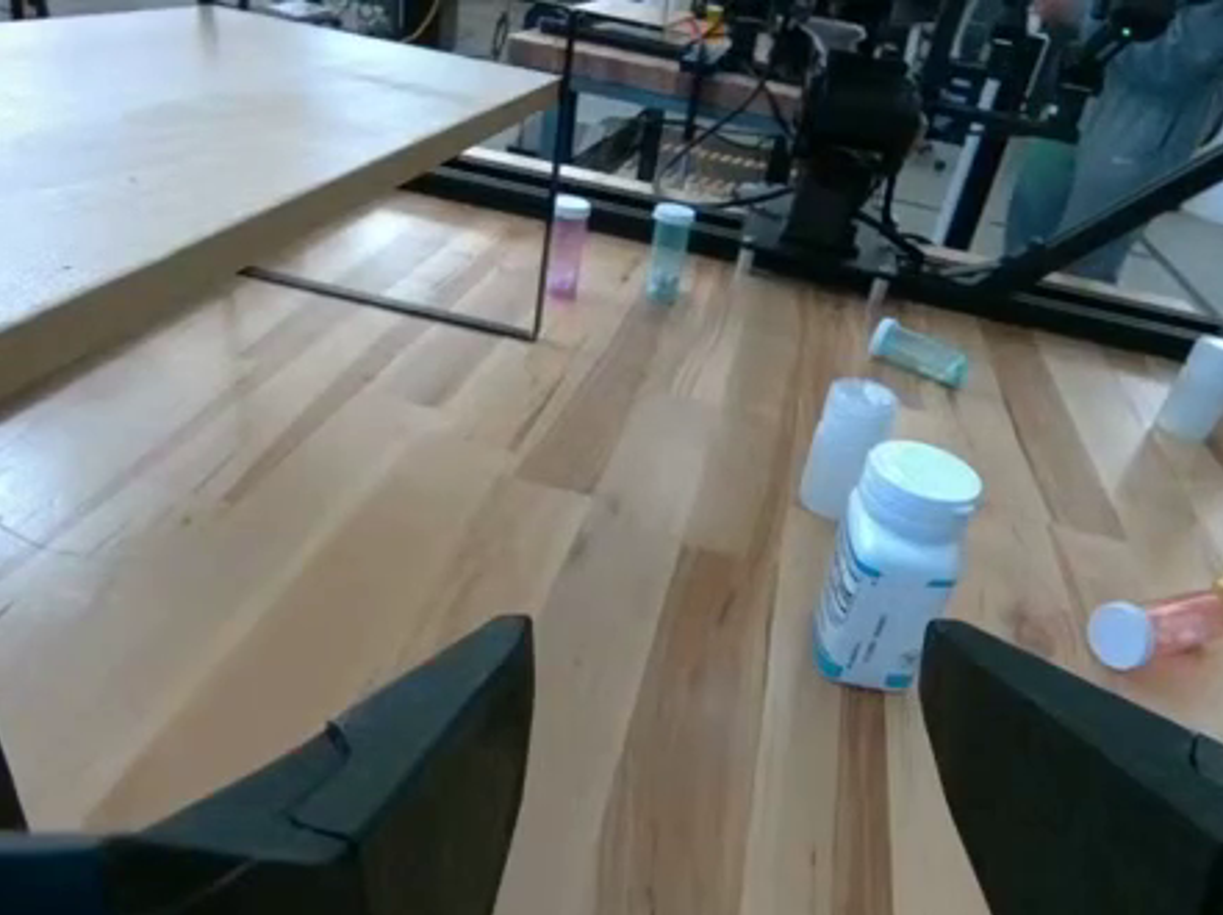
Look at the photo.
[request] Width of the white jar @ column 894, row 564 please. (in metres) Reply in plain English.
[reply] About 0.041 m.
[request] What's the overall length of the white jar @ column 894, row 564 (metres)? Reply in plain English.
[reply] Probably 0.089 m.
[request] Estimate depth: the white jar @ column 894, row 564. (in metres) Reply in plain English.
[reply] Close to 0.301 m.
